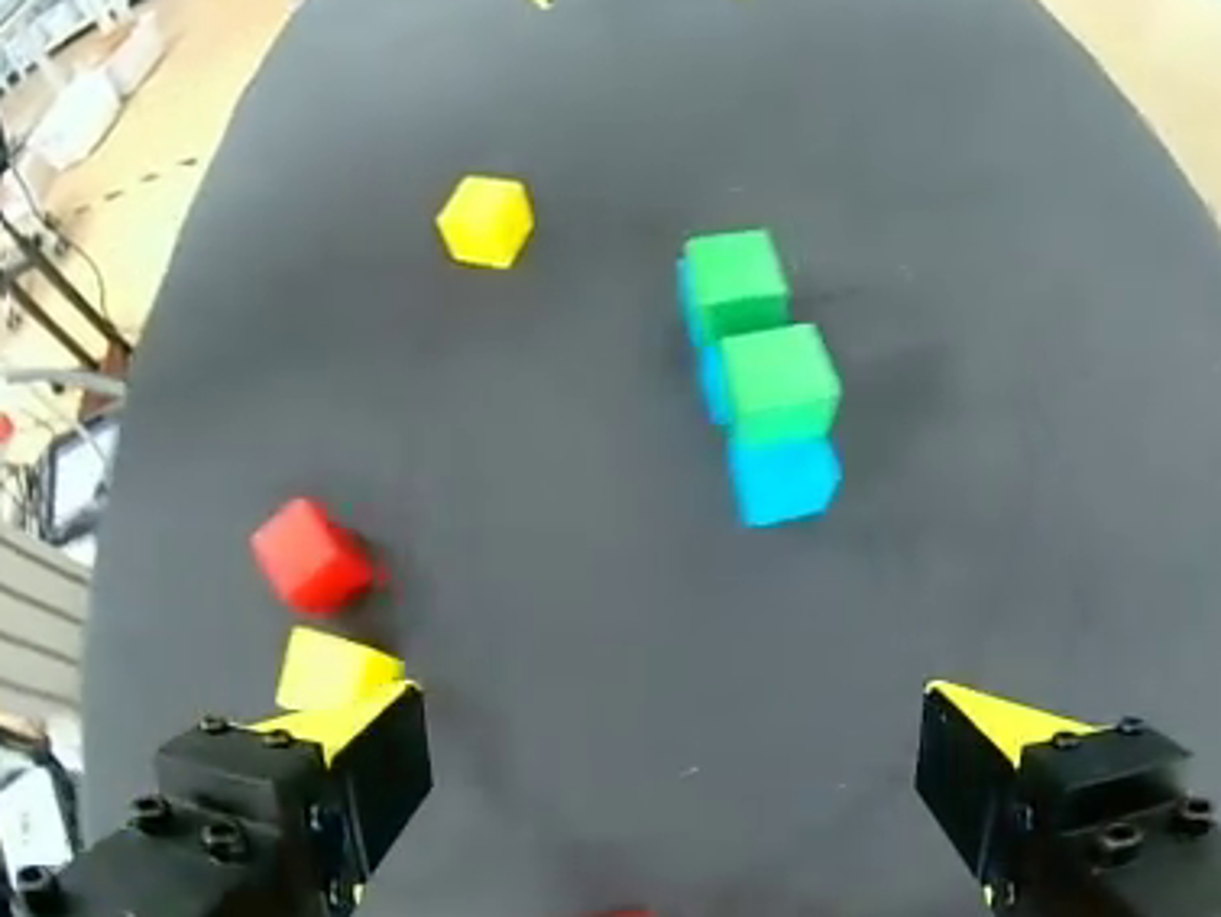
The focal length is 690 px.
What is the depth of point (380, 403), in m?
0.28
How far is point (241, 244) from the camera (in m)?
0.33
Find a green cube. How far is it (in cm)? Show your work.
Location: (782, 380)
Opposite edges: (773, 331), (791, 440)
Span in the image = √((791 - 773)² + (440 - 331)²) = 110 px
Physical span ≈ 3.6 cm
Distance = focal length × physical span / span in the image = 690 × 3.6 / 110 = 22.6 cm
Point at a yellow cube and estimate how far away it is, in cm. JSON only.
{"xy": [487, 218], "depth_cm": 28.9}
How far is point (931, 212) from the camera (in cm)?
32.4
